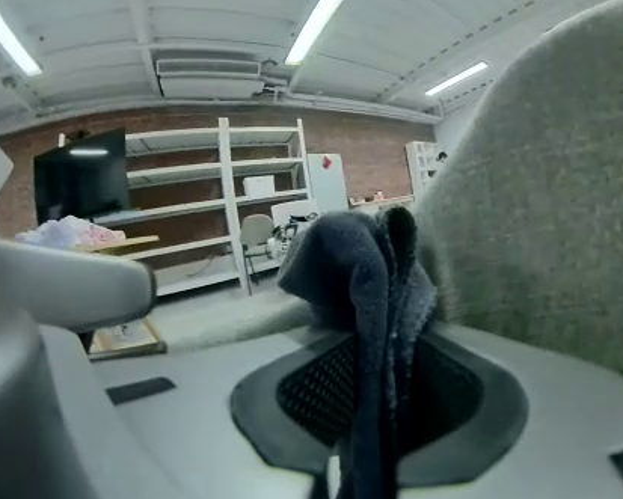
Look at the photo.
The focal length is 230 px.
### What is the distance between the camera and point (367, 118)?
4.00 metres

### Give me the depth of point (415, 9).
1.54 metres

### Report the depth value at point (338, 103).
3.41 metres

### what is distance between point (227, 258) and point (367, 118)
3.60 metres

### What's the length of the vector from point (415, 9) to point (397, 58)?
1.05 metres

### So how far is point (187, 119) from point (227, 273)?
2.24 metres

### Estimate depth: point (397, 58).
2.56 metres

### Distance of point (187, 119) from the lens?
2.99 metres

